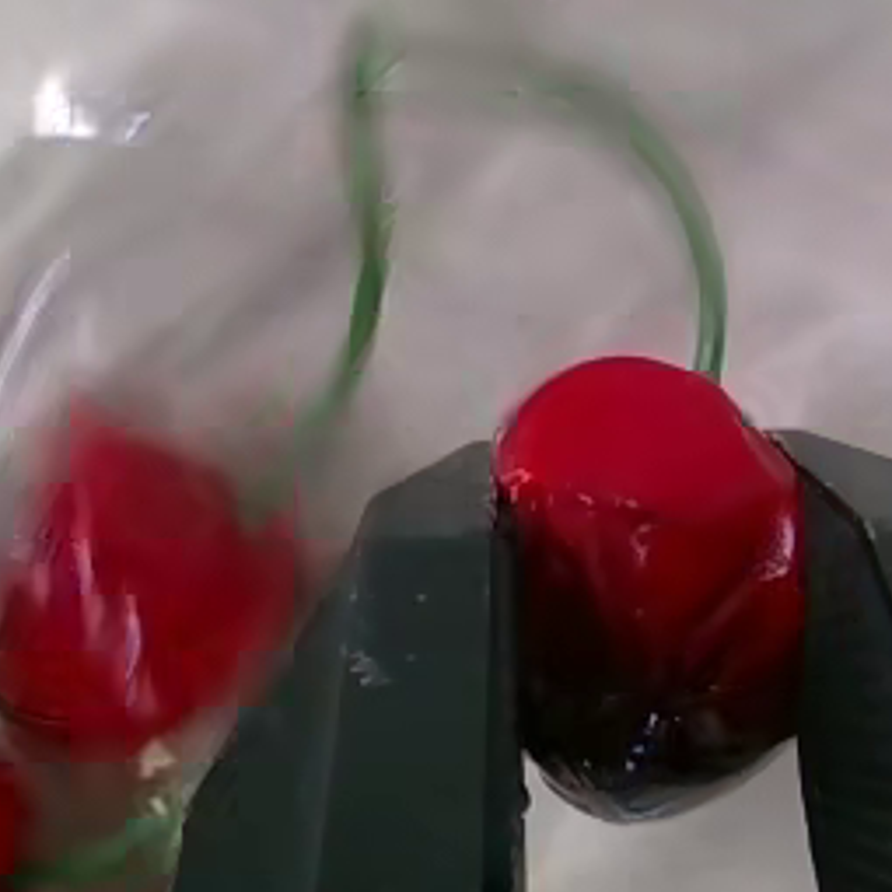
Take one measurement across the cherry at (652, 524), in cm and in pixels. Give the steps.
True size ~ 2.9 cm
Opposite edges: (634, 357), (683, 806)
Size in pixels = sqrt((683 - 634)**2 + (806 - 357)**2) = 452 px
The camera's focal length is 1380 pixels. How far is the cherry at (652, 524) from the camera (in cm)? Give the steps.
Depth = focal length * true size / size in pixels = 1380 * 2.9 / 452 = 8.9 cm
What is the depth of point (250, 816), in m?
0.063
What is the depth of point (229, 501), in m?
0.130
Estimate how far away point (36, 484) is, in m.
0.135
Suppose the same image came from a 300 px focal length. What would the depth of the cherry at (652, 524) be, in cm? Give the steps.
Depth = focal length * true size / size in pixels = 300 * 2.9 / 452 = 1.9 cm
